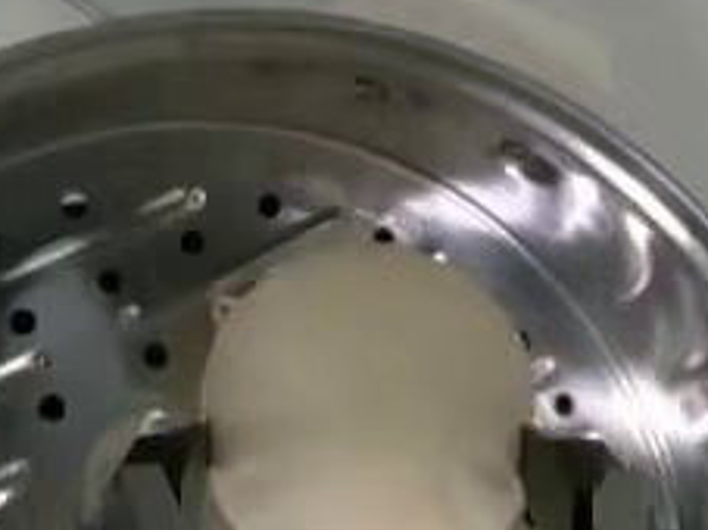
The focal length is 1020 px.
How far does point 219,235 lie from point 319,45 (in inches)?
2.75

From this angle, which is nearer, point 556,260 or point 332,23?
point 332,23

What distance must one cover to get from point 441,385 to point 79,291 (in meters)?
0.097

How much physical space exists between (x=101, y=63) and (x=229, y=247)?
70mm

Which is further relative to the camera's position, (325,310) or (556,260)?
(556,260)

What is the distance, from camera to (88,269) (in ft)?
0.865

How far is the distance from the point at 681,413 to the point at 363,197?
0.102 metres

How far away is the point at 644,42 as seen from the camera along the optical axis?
510 mm

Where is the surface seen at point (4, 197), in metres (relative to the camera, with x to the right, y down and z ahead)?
(-0.083, -0.016, 0.237)

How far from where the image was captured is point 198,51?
0.217 metres

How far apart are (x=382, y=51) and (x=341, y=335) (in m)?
0.065

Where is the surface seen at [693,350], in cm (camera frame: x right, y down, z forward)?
(8.4, 2.1, 25.7)

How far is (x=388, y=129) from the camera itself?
252 mm

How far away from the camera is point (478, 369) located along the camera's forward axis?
0.235 m

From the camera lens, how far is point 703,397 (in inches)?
10.33

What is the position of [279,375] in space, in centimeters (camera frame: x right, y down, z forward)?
(-1.7, 2.5, 23.2)

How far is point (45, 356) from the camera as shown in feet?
0.861

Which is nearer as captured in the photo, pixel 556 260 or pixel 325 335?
pixel 325 335

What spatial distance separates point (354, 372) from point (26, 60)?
0.338 ft

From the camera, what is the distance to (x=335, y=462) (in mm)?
229

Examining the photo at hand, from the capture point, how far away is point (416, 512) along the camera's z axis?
0.227 meters
